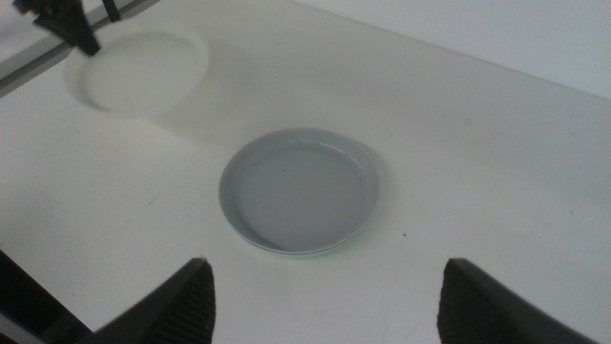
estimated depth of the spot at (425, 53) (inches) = 25.9
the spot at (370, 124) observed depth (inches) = 22.6
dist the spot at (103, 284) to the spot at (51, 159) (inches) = 8.8
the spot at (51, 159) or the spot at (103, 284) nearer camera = spot at (103, 284)
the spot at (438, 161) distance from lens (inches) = 21.0
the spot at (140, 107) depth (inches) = 23.5
